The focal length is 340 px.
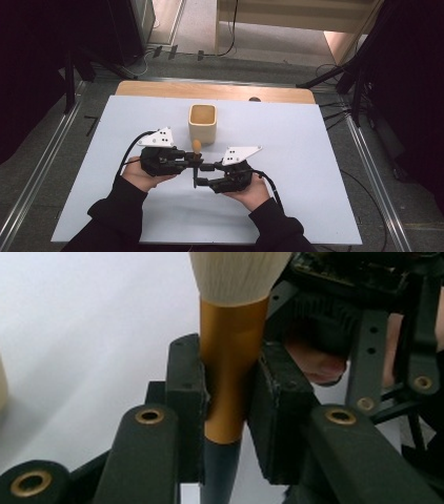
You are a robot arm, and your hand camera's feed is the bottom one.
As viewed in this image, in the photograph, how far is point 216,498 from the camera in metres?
0.129

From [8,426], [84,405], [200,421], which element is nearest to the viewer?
[200,421]

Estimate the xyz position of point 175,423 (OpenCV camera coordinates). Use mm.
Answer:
(-10, 9, 72)

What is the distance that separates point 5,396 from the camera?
225 millimetres

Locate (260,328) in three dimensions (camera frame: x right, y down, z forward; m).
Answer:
(0.010, -0.013, 0.089)

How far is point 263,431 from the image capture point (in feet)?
0.290

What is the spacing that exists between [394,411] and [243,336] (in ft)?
0.257

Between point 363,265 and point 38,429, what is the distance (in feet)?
0.739

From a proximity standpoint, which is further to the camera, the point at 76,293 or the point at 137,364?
the point at 76,293

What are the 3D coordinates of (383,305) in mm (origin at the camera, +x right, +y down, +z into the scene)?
(70, -32, 154)

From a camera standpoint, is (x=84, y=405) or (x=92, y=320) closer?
(x=84, y=405)

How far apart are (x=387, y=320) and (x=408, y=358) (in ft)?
0.062

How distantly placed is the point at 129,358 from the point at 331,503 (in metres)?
0.249

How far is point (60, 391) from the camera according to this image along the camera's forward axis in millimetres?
257

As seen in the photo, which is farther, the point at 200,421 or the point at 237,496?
the point at 237,496

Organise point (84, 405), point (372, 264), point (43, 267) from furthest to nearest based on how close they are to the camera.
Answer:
1. point (43, 267)
2. point (84, 405)
3. point (372, 264)

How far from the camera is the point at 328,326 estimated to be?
7.27 inches

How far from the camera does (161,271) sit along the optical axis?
1.280 feet

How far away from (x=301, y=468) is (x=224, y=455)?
0.033 meters

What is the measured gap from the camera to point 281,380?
8.4cm

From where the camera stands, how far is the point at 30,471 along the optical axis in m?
0.060

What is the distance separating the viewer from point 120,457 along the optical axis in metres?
0.061

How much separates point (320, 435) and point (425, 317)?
0.101 m
